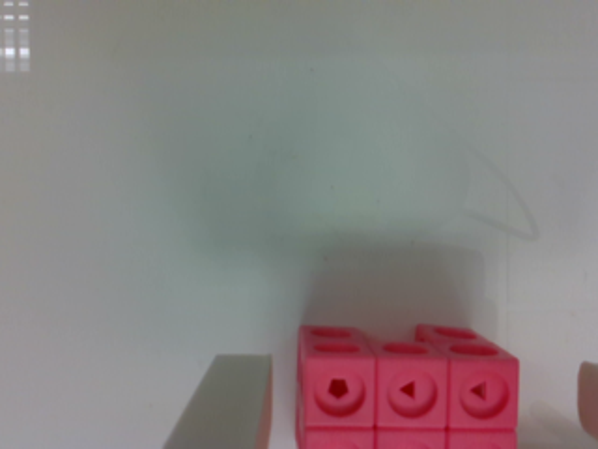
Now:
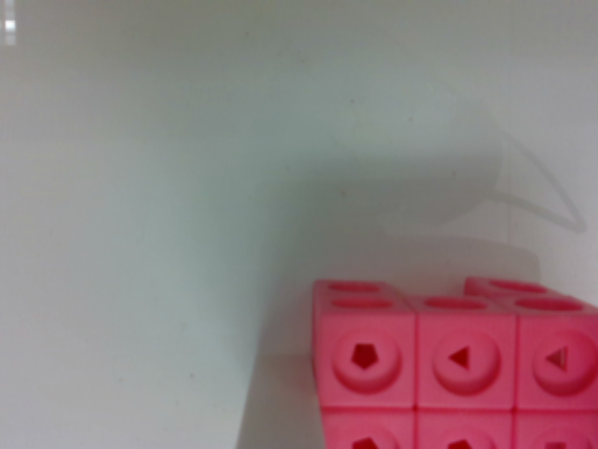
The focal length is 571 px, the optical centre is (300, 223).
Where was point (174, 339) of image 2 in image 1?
[193, 371]
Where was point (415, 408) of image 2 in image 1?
[375, 427]
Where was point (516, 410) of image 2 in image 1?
[448, 429]
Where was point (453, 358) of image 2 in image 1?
[403, 390]
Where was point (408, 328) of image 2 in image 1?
[370, 368]
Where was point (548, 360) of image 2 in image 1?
[472, 391]
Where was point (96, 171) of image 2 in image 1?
[135, 241]
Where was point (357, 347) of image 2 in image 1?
[333, 381]
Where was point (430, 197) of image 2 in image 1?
[393, 261]
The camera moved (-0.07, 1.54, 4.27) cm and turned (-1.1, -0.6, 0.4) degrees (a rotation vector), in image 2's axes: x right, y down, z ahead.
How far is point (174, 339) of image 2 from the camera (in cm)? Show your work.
In image 1: (193, 371)
Lens distortion: small
With the camera's turn undone = (193, 371) rotated by (1.1, 0.6, -0.4) degrees = (201, 360)
Shift in x = 201 − 174 = 27 px
Pixels from centre = 201 − 300 = -99 px
Depth = (focal length × move right − pixels from centre × move ahead) / shift = (571 × (-0.07) − (-99) × 4.27) / 27 = (-39.97 − (-422.73)) / 27 = 382.76 / 27 = 14.2 cm
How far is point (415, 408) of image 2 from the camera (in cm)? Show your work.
In image 1: (375, 427)
Lens distortion: small
With the camera's turn undone = (375, 427) rotated by (1.1, 0.6, -0.4) degrees = (382, 414)
Shift in x = 382 − 415 = -33 px
Pixels from centre = 382 − 300 = 82 px
Depth = (focal length × move right − pixels from centre × move ahead) / shift = (571 × (-0.07) − 82 × 4.27) / (-33) = (-39.97 − 350.14) / (-33) = -390.11 / (-33) = 11.8 cm
